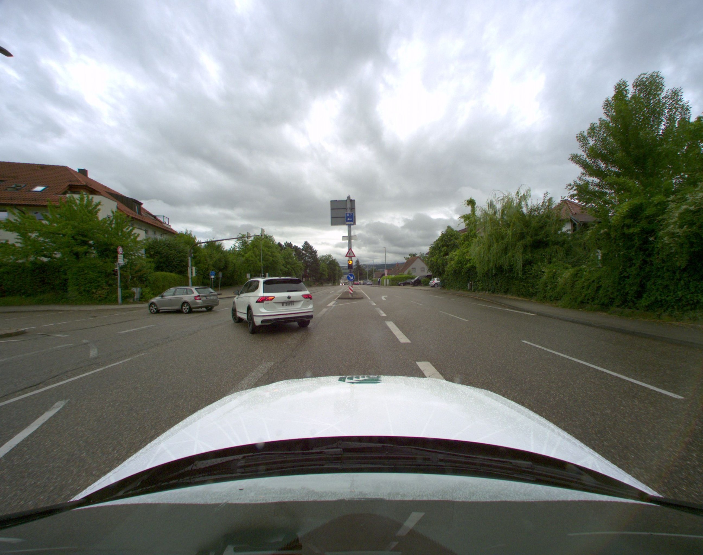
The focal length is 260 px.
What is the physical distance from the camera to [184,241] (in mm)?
38565

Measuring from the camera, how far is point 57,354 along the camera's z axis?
241 inches

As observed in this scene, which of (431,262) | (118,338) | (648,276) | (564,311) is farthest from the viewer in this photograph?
(431,262)

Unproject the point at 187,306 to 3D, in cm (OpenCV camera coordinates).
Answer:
(-909, 164, 1417)

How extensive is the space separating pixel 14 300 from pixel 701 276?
36.2 m

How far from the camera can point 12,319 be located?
44.1ft

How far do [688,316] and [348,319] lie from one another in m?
10.2

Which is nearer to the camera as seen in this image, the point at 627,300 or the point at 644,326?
the point at 644,326

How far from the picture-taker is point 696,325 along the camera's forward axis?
7121 millimetres

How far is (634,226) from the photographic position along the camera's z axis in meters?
8.41

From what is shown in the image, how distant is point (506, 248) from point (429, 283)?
27713mm

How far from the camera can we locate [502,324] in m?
8.39

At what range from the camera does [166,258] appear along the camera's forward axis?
31271 mm

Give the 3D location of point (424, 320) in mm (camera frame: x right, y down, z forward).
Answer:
(2325, 1524, 8996)

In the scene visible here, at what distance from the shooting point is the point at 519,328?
759cm

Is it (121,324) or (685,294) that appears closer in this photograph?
(685,294)

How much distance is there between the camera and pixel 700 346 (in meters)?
5.65

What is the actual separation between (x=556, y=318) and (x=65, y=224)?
3061 centimetres

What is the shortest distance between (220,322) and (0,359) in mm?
5056

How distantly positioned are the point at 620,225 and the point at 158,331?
15.8 m

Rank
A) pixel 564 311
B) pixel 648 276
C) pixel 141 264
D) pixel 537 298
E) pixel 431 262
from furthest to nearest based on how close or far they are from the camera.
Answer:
pixel 431 262 → pixel 141 264 → pixel 537 298 → pixel 564 311 → pixel 648 276

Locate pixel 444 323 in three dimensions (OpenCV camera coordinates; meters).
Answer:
(2.88, 1.53, 8.63)

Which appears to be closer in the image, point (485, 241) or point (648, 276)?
point (648, 276)
